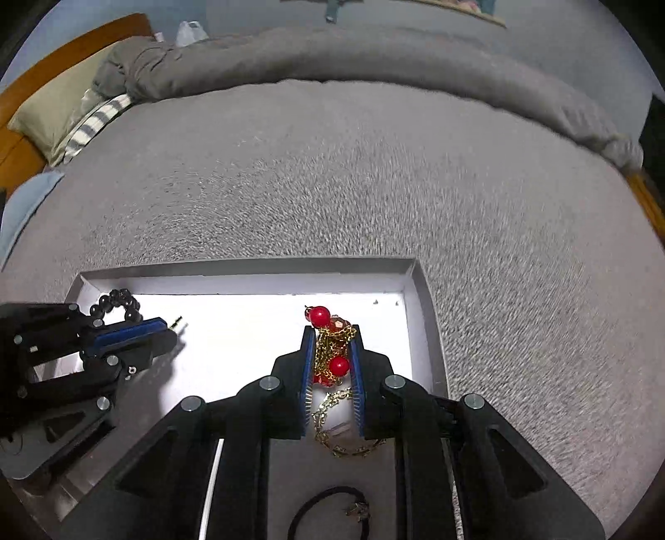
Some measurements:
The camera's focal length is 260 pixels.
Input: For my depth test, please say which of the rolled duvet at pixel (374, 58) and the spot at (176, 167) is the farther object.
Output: the rolled duvet at pixel (374, 58)
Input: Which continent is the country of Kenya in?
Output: Africa
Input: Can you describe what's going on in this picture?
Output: A black gripper with blue-lined fingers is positioned around a gold chain with red beads, above a shallow grey and white tray. The tray also holds a string of dark beads and a black loop, and it sits on a bed with a fuzzy grey cover. Pillows and a wooden bed frame are visible toward the back.
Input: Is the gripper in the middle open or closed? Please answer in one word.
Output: Open
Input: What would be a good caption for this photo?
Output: A black gripper handles beaded gold jewelry over a tray on a grey bed.
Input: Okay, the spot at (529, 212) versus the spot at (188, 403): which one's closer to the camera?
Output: the spot at (188, 403)
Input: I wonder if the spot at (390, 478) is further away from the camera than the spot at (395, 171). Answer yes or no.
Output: no
